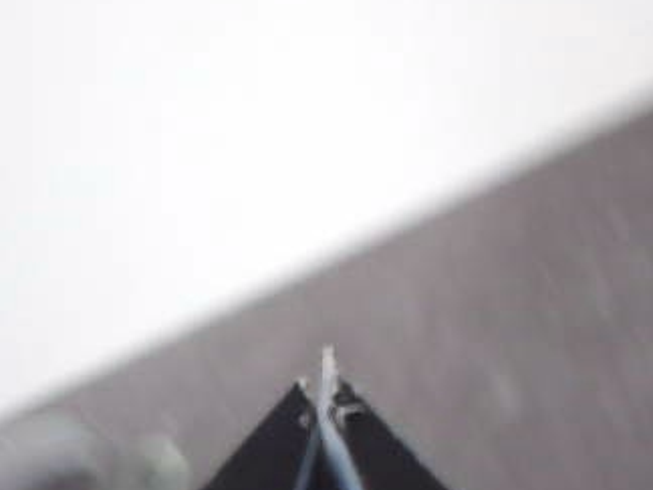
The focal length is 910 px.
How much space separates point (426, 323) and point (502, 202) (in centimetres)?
17.1

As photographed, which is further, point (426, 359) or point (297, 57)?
point (297, 57)

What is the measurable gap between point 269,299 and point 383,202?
0.165 meters

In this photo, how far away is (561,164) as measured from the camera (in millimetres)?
796

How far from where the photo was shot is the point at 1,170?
953mm

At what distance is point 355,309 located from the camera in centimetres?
78.7

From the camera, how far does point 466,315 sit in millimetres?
662

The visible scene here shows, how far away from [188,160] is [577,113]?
1.235 ft

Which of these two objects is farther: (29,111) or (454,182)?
(29,111)

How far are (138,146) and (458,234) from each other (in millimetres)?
338

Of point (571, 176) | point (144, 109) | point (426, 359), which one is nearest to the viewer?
point (426, 359)

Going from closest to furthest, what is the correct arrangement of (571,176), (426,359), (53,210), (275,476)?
(275,476) → (426,359) → (571,176) → (53,210)

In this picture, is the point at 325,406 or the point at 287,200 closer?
the point at 325,406

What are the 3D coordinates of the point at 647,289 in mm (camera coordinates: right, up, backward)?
(196, -27, -557)

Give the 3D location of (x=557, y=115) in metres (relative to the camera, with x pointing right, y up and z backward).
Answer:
(0.202, 0.113, -0.796)

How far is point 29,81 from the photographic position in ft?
2.928

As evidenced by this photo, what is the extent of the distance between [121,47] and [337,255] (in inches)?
11.49

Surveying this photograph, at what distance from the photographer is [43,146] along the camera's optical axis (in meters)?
0.928

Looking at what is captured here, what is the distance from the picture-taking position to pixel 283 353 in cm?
79.7

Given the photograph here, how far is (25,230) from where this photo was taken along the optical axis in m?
0.988

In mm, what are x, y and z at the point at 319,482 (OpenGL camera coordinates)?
(-1, -29, -112)

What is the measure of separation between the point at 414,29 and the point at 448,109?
80 millimetres

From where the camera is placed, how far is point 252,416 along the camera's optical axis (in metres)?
0.728
